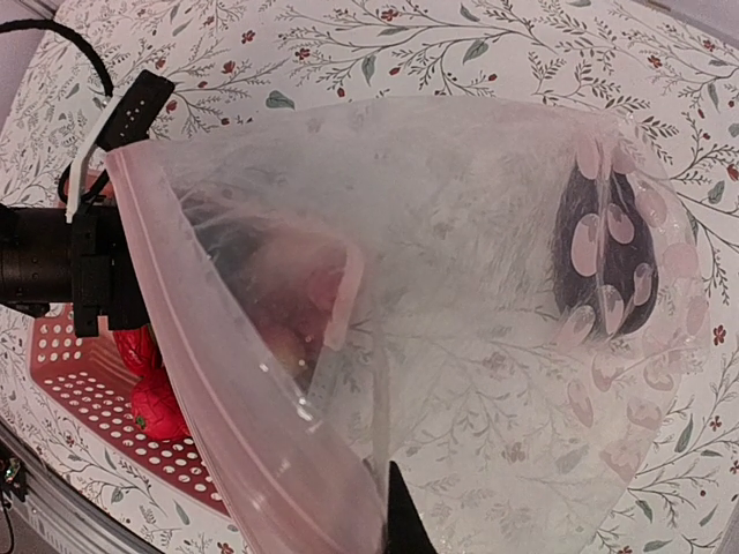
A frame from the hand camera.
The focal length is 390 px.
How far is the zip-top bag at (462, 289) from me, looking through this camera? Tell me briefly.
Depth: 28.8 cm.
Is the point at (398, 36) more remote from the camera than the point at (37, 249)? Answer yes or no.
yes
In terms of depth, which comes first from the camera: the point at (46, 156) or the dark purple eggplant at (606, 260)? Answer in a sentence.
The closer one is the dark purple eggplant at (606, 260).
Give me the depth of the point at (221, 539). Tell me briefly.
Somewhere near 30.8 cm.
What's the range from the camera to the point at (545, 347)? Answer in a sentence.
I'd say 27.5 cm.
